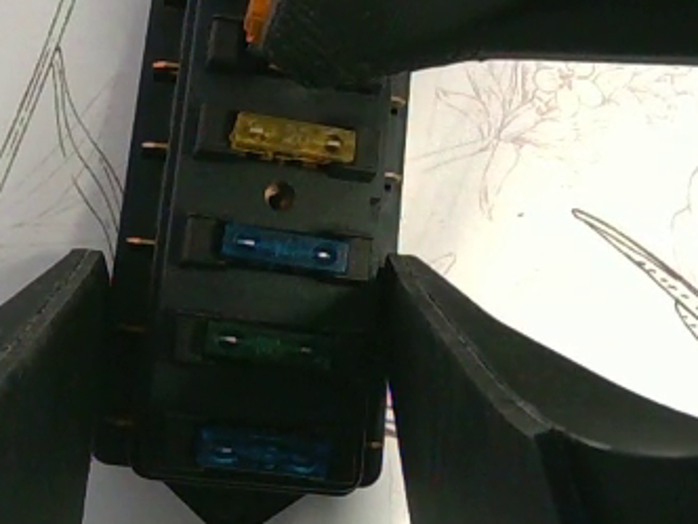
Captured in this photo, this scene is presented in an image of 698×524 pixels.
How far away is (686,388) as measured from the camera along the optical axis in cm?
18.0

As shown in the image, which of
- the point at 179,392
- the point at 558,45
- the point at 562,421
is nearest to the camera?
the point at 562,421

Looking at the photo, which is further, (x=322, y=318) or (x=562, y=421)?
(x=322, y=318)

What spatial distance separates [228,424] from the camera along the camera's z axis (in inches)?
4.96

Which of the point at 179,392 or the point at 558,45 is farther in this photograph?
the point at 179,392

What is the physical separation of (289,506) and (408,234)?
0.185ft

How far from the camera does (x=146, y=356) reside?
0.420ft

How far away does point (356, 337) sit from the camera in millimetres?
133

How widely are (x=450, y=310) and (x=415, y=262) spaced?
0.025 meters

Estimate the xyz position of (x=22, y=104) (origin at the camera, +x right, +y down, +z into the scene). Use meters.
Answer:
(-0.063, -0.030, 0.151)

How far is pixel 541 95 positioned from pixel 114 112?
89mm

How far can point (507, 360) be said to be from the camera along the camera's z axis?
97 mm

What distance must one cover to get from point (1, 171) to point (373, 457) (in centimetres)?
8.5

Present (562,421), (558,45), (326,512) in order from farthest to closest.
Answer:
1. (326,512)
2. (558,45)
3. (562,421)

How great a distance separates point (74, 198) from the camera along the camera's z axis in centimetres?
15.2

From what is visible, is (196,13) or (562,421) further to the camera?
(196,13)

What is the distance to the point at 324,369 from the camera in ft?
0.425

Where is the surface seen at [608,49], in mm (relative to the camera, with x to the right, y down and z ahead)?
(30, -24, 96)

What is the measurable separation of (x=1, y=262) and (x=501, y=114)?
105 millimetres

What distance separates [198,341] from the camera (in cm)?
12.6

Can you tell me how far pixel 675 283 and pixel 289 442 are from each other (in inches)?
3.82

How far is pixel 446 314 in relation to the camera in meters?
0.114

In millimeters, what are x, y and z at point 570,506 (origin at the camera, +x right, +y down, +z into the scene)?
(17, 19, 69)
